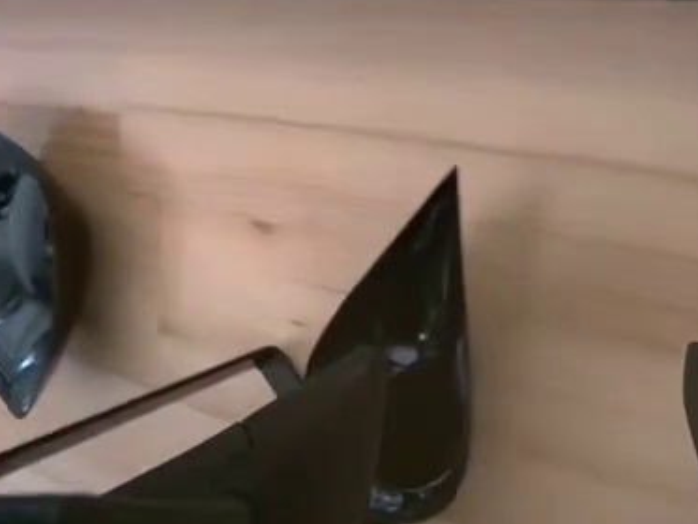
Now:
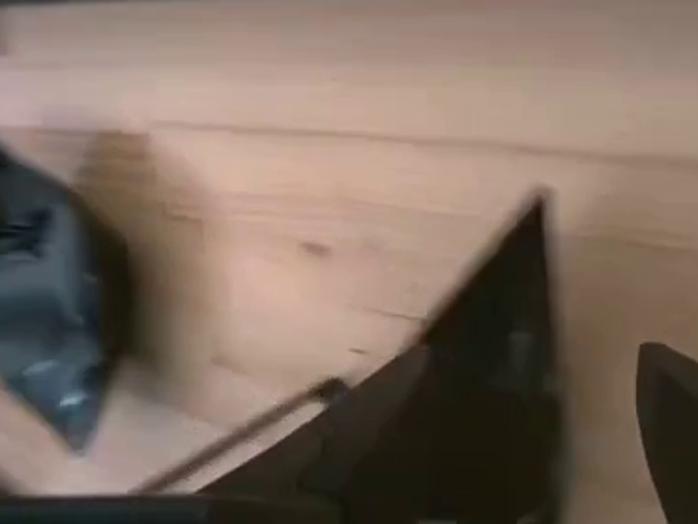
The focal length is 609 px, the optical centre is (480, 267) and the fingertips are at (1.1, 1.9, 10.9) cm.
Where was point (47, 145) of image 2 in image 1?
[20, 119]
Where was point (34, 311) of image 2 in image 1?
out of view
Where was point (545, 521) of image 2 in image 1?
[452, 479]
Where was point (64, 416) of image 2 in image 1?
[11, 382]
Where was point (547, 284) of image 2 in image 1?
[460, 262]
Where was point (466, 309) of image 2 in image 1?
[381, 280]
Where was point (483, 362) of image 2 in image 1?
[399, 323]
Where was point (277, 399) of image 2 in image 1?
[213, 364]
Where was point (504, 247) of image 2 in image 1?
[413, 222]
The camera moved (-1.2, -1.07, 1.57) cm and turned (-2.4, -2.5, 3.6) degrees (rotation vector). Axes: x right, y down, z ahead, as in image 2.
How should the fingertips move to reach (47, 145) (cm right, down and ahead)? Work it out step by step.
Match in image 1: (20, 119)
Lens distortion: small
Without the rotation = (20, 119) rotated by (2.4, 2.5, -3.6) degrees = (47, 125)
Disparity in y = 125 - 145 = -20 px
Pixels from centre = 125 - 267 = -142 px
Depth = (focal length × move down - pixels from centre × move ahead) / disparity = (609 × (-1.07) - (-142) × 1.57) / (-20) = (-651.63 - (-222.94)) / (-20) = -428.69 / (-20) = 21.4 cm
Right of the camera ≈ -15.4 cm
Down from the camera ≈ -4.4 cm
Offset = (right, down, depth) - fingertips = (-15.4, -4.4, 21.4) - (1.1, 1.9, 10.9) = (-16.5, -6.3, 10.5) cm
Between the fingers? no
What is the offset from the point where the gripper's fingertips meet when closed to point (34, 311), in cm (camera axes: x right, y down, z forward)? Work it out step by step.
Match in image 1: out of view, so can't triangulate
Estimated depth ≈ 19.3 cm
Right of the camera ≈ -14.3 cm
Down from the camera ≈ 1.4 cm
Offset = (right, down, depth) - fingertips = (-14.3, 1.4, 19.3) - (1.1, 1.9, 10.9) = (-15.4, -0.5, 8.4) cm
Between the fingers? no
